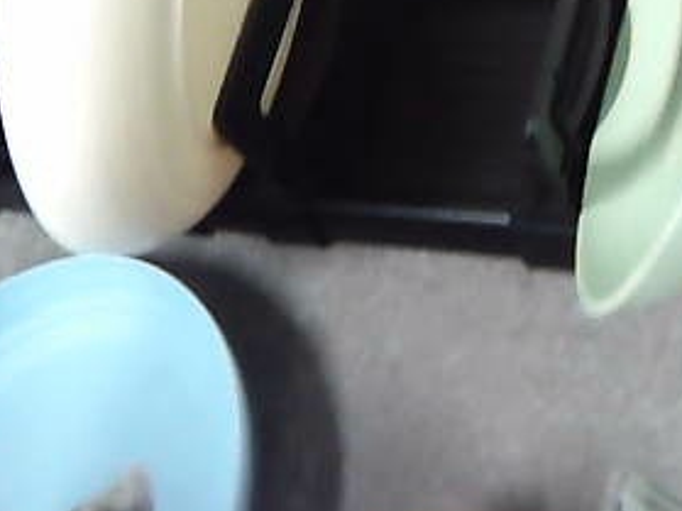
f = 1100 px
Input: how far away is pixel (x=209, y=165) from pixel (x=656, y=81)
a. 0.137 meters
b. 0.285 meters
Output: a
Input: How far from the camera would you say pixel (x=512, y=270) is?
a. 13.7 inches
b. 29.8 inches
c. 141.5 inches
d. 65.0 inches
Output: a
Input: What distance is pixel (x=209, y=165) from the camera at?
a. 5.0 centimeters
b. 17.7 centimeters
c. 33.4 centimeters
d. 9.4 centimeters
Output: c
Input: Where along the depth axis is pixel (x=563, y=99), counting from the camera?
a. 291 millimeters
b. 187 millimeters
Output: a
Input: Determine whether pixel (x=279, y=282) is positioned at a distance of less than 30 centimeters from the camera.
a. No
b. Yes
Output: a
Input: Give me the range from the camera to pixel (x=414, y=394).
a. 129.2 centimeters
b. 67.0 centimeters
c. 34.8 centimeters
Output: c
